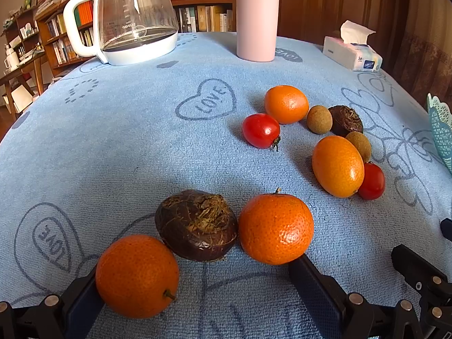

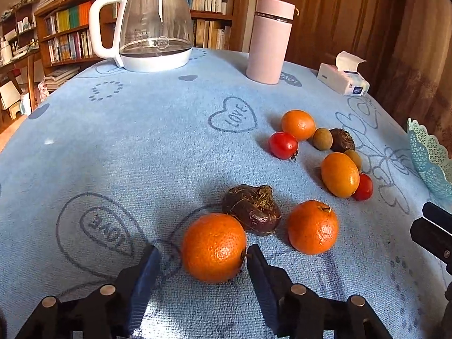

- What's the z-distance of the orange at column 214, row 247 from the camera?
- 0.103 meters
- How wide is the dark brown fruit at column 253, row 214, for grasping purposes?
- 0.039 meters
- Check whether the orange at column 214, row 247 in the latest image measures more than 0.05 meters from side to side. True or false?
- false
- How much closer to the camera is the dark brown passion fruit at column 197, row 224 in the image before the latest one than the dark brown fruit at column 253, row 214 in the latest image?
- 0.035 meters
